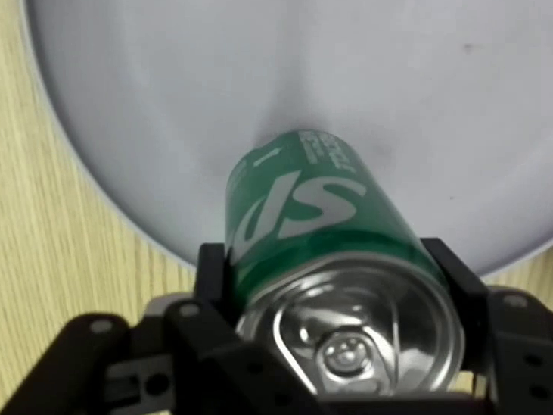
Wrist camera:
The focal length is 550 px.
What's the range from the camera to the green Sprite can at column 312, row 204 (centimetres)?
15.4 centimetres.
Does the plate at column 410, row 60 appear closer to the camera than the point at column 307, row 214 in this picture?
No.
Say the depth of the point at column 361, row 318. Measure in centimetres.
14.0 centimetres.
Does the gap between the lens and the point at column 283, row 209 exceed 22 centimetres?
No.
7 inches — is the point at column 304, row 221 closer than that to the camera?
Yes.
